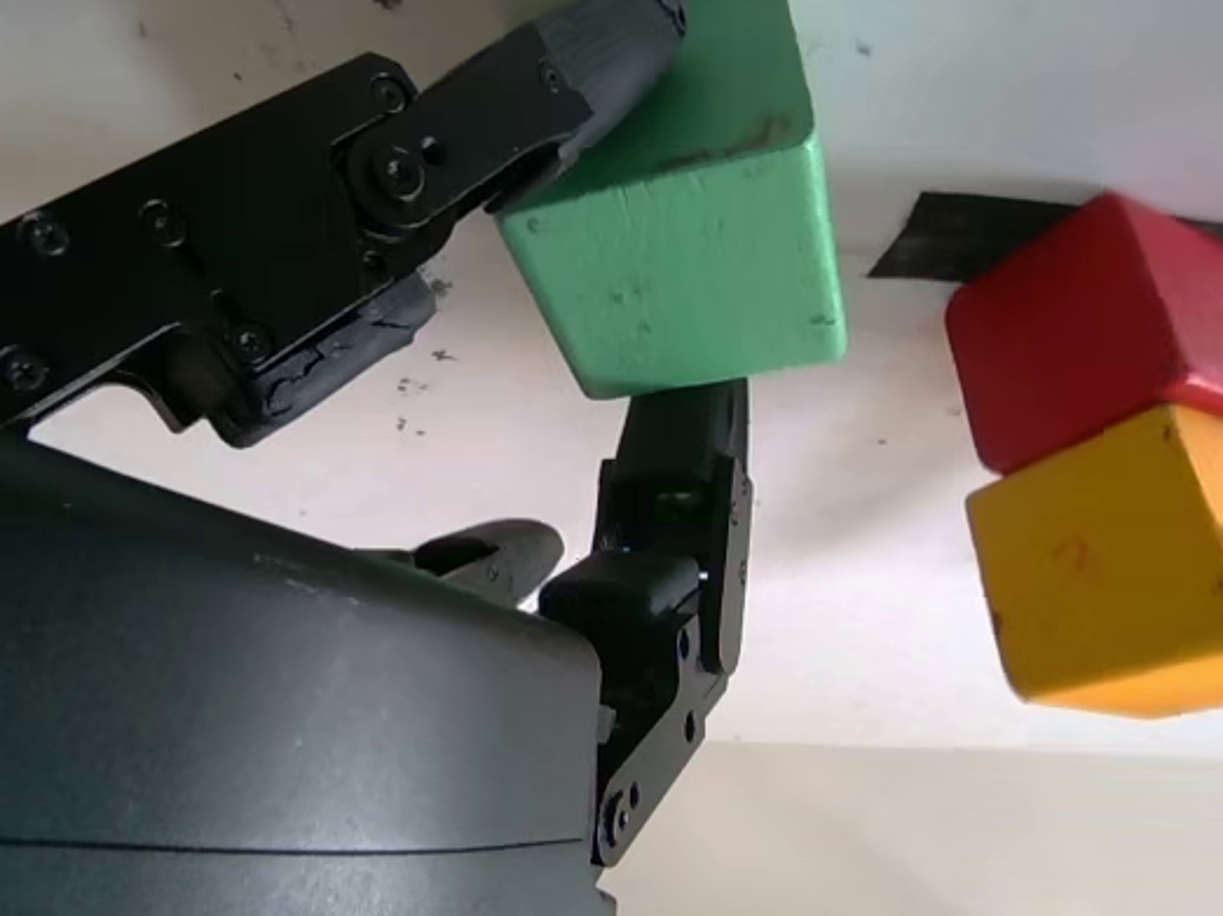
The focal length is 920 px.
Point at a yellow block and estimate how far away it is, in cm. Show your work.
Pixel: (1116, 549)
Edge pixels: (1110, 429), (1110, 711)
Span in pixels = 711 − 429 = 282 px
True span ≈ 5.6 cm
Distance from the camera = focal length × true span ÷ span in pixels = 920 × 5.6 ÷ 282 = 18.3 cm
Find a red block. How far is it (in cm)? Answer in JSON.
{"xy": [1121, 315], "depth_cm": 17.8}
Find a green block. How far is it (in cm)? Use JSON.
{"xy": [699, 193], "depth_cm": 11.3}
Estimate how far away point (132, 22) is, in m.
0.158
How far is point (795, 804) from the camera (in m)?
0.903
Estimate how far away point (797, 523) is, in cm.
34.3
